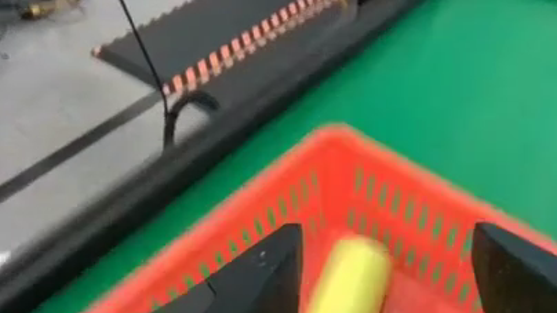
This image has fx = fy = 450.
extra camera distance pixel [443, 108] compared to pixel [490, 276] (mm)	200
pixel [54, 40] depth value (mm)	2066
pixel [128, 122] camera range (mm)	1623
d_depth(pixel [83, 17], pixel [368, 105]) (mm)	1893
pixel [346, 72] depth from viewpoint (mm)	326
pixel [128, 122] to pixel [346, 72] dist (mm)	1411
